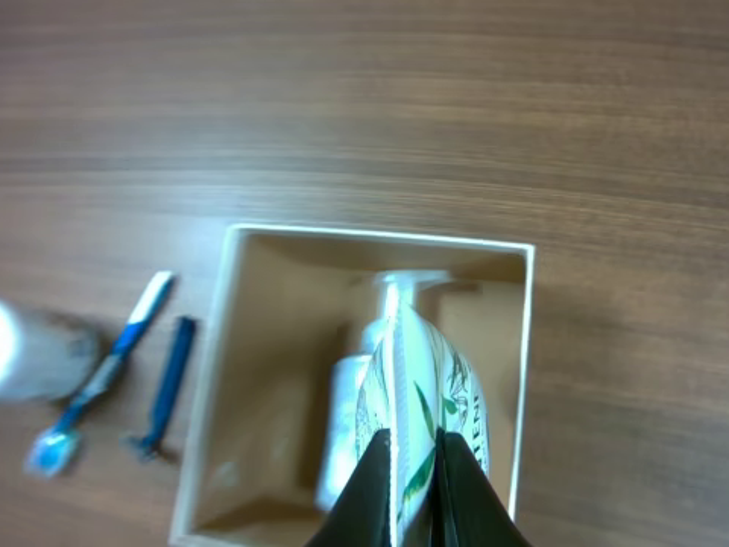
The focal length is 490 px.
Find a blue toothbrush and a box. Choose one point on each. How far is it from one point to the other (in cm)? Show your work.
Blue toothbrush: pixel (58, 441), depth ≈ 39.8 cm
Box: pixel (293, 309), depth ≈ 36.5 cm
Gap in the image plane ≈ 23.0 cm
Depth gap = 39.8 - 36.5 = 3.3 cm
Distance = √(gap in the image plane² + depth gap²) = √(23.0² + 3.3²) = 23.2 cm
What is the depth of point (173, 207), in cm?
43.4
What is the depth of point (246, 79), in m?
0.451
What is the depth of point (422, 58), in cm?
42.6
